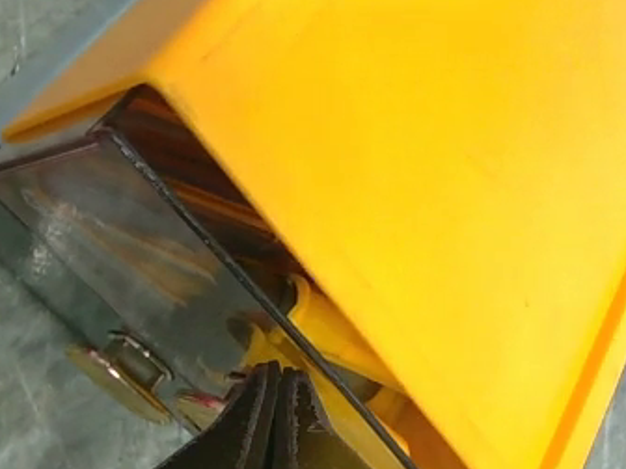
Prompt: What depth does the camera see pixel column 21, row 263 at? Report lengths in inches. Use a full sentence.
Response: Relative to the camera, pixel column 21, row 263 sits at a depth of 8.9 inches.

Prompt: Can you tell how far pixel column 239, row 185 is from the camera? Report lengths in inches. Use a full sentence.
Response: The distance between the lens and pixel column 239, row 185 is 5.0 inches.

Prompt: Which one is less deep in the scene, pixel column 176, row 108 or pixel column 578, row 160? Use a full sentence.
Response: Of pixel column 176, row 108 and pixel column 578, row 160, the shallower in depth is pixel column 176, row 108.

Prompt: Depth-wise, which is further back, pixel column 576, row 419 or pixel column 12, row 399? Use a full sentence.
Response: Between pixel column 576, row 419 and pixel column 12, row 399, the object deeper in the scene is pixel column 12, row 399.

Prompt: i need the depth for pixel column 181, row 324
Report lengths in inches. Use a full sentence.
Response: Along the camera's viewing axis, pixel column 181, row 324 is 7.3 inches out.

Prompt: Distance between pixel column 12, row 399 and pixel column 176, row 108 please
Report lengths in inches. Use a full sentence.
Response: Measured in 3D, the distance from pixel column 12, row 399 to pixel column 176, row 108 is 6.4 inches.

